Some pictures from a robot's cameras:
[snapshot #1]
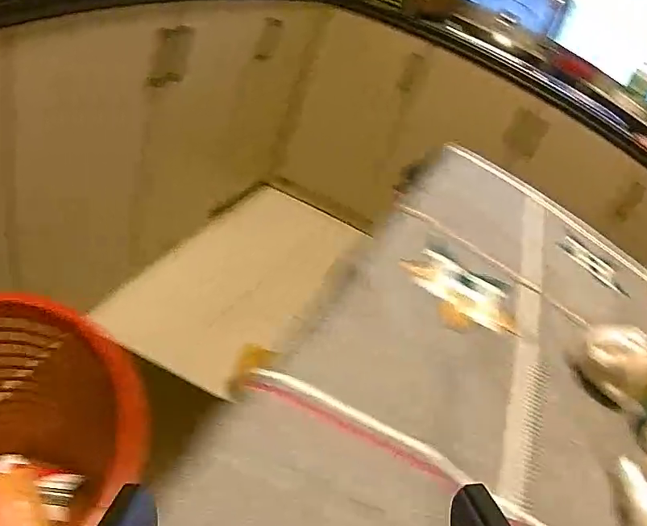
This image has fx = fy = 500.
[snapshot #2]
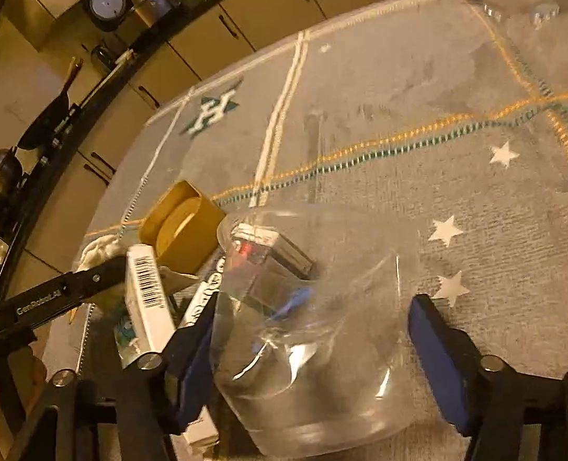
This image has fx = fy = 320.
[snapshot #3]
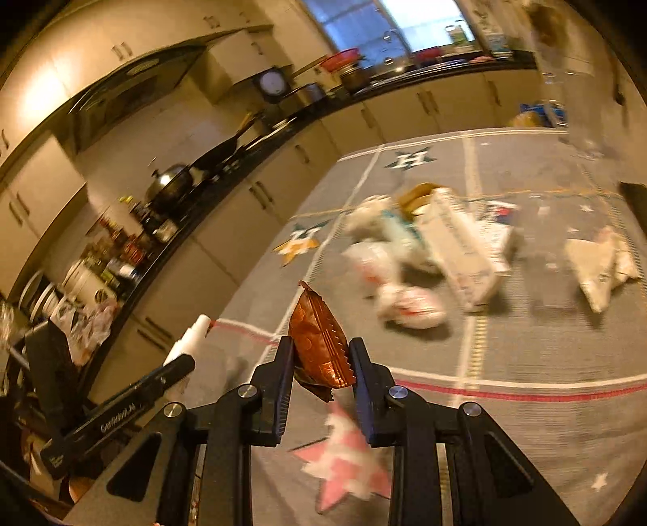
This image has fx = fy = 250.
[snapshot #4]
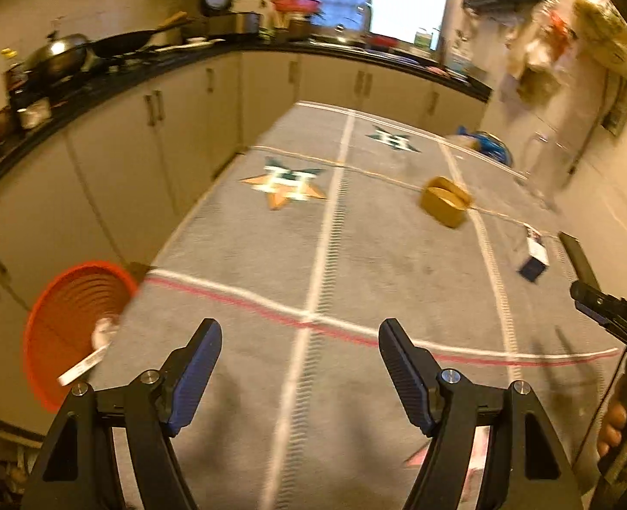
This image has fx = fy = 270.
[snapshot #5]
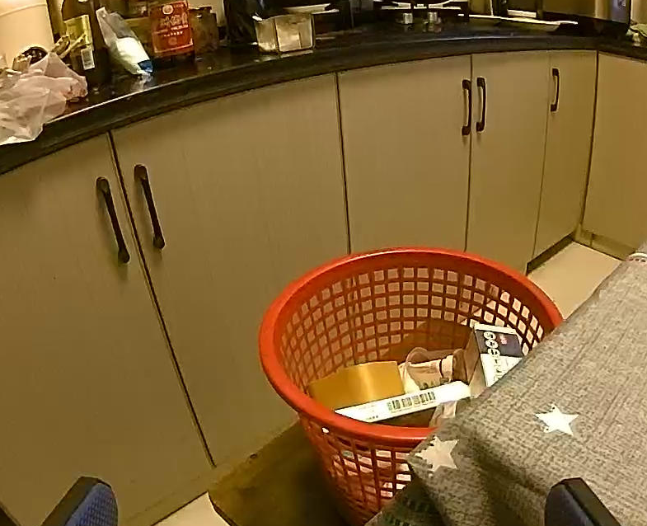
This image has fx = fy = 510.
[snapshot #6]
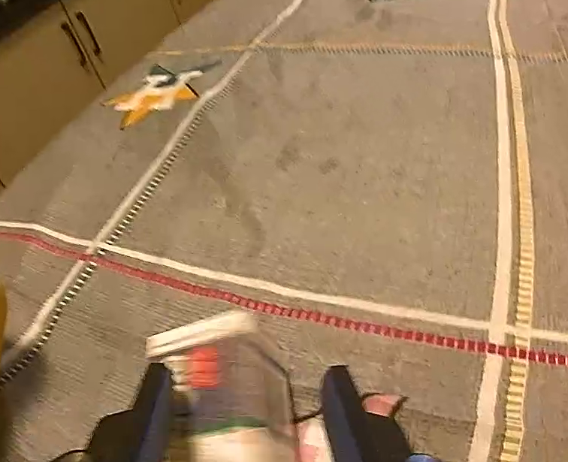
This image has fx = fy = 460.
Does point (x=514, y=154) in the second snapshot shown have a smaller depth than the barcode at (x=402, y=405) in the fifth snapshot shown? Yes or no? yes
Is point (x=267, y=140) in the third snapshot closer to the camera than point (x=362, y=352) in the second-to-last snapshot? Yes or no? no
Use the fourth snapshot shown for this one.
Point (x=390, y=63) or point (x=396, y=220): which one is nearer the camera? point (x=396, y=220)
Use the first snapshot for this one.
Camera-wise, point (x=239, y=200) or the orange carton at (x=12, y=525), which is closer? orange carton at (x=12, y=525)
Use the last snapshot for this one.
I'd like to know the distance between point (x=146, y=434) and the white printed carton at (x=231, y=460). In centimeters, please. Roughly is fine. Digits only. 3
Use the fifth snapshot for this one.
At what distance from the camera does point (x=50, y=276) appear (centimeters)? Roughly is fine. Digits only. 62
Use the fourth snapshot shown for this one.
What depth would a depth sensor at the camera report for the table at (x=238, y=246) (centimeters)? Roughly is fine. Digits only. 24
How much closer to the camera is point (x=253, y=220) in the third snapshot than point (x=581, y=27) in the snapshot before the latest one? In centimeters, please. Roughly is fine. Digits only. 32
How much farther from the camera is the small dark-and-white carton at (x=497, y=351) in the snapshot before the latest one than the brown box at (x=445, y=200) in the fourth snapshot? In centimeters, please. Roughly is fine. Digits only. 5
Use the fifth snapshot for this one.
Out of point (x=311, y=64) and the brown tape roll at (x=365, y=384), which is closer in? brown tape roll at (x=365, y=384)
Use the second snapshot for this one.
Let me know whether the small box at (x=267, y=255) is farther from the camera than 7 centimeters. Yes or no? yes
